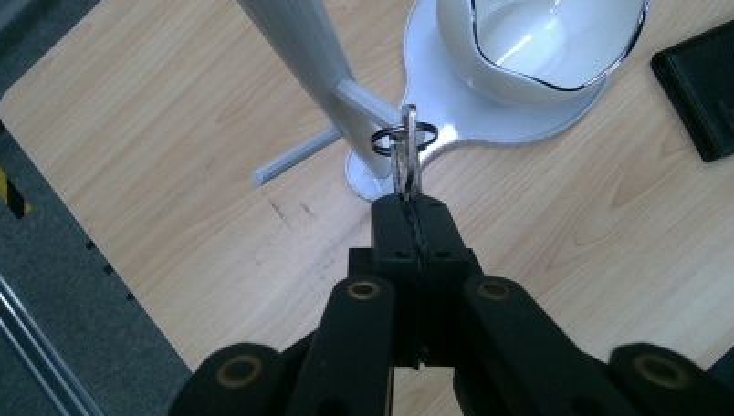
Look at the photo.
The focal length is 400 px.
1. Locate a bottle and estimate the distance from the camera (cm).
not in the image
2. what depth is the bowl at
31.6 centimetres
